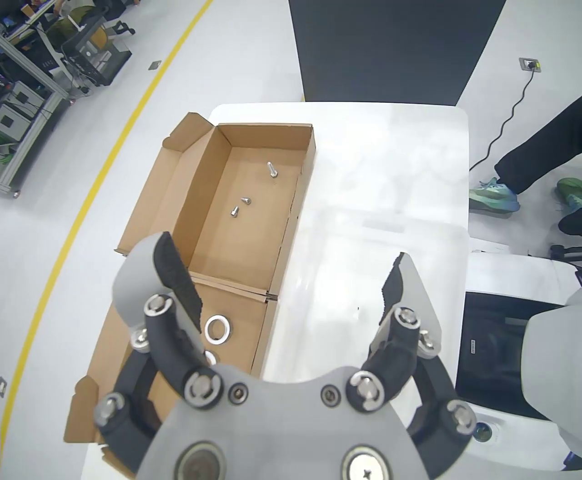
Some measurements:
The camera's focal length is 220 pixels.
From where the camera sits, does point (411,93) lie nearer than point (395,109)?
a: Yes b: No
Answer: b
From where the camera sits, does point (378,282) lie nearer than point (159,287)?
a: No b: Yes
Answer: a
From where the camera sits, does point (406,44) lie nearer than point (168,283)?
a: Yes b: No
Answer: b
